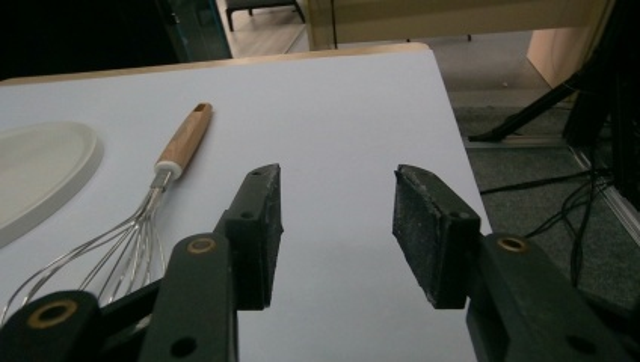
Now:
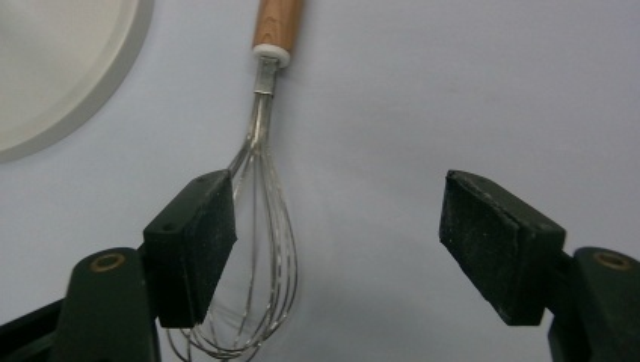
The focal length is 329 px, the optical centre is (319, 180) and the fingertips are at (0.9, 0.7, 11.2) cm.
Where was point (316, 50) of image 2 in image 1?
[204, 170]
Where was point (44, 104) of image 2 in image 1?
out of view
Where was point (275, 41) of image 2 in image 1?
[170, 159]
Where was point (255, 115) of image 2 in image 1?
[148, 200]
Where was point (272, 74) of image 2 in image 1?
[166, 178]
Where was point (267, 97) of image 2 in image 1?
[161, 189]
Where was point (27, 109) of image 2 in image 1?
out of view
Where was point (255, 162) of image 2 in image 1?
[139, 228]
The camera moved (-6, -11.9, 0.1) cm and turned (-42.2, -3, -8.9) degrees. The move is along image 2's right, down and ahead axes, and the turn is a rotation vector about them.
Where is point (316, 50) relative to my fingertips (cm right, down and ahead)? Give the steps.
Match in image 1: (204, 170)
Lens distortion: small
Without the rotation = (204, 170) rotated by (42.2, 3, 8.9) degrees = (209, -161)
Shift in y = -161 - 50 = -211 px
Pixels from centre = -161 - 180 = -341 px
Depth = (focal length * move down - pixels from centre * move ahead) / shift = (329 * (-11.9) - (-341) * 0.1) / (-211) = (-3915.1 - (-34.1)) / (-211) = -3881 / (-211) = 18.4 cm
Right of the camera = (x - centre x) * depth / focal length = (316 - 319) * 18.4 / 329 = -0.2 cm
Down from the camera = (y - centre y) * depth / focal length = (50 - 180) * 18.4 / 329 = -7.3 cm
Offset = (right, down, depth) - fingertips = (-0.2, -7.3, 18.4) - (0.9, 0.7, 11.2) = (-1.1, -8.0, 7.2) cm
Between the fingers? no
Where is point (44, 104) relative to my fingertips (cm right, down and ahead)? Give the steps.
Match in image 1: out of view, so can't triangulate
Depth ~ 18.9 cm
Right of the camera ~ -16.0 cm
Down from the camera ~ -4.4 cm
Offset = (right, down, depth) - fingertips = (-16.0, -4.4, 18.9) - (0.9, 0.7, 11.2) = (-16.9, -5.1, 7.7) cm
Between the fingers? no
